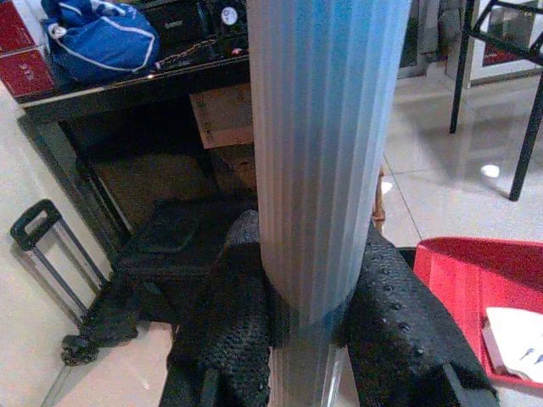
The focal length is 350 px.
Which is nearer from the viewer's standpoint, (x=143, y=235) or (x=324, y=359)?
(x=324, y=359)

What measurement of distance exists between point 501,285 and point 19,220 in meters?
1.112

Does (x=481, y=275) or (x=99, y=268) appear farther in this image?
(x=99, y=268)

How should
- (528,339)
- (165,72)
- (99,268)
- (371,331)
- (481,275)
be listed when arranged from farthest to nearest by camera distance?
(99,268)
(165,72)
(481,275)
(528,339)
(371,331)

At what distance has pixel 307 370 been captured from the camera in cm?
8.2

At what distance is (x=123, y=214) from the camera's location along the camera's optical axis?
1298 millimetres

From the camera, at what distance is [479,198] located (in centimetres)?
118.6

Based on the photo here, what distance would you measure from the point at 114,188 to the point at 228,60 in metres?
0.676

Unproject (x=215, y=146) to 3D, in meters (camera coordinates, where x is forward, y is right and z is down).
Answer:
(1.041, -0.167, -0.150)

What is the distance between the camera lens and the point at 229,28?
1.023m

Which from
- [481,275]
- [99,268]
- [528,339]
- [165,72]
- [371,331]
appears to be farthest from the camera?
[99,268]

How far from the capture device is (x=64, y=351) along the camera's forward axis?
0.937m

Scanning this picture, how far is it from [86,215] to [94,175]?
134 millimetres

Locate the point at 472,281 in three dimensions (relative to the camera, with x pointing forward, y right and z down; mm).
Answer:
(620, 366, 158)

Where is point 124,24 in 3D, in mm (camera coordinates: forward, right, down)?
(880, -374, -436)

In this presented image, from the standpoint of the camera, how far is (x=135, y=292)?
952mm

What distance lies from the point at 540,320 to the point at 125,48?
3.364 ft

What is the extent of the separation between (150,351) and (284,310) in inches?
40.70

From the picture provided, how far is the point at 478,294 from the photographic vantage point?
60.2 centimetres

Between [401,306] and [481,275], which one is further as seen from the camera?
[481,275]

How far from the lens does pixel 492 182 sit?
1.238 metres

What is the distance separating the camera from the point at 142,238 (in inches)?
40.26

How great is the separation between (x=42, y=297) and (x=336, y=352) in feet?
3.607
